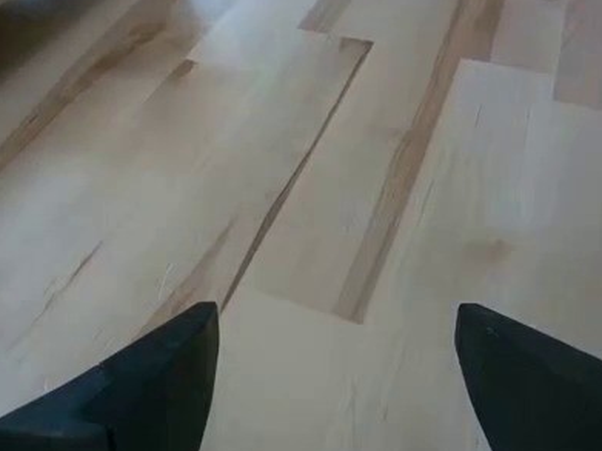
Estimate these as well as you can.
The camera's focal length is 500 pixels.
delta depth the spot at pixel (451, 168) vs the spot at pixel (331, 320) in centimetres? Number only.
4.0
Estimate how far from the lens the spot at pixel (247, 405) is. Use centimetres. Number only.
14.4
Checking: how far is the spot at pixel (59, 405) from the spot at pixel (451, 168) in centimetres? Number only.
17.1
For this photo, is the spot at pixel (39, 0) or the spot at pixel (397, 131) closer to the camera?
spot at pixel (397, 131)
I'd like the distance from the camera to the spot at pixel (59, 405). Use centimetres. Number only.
6.2
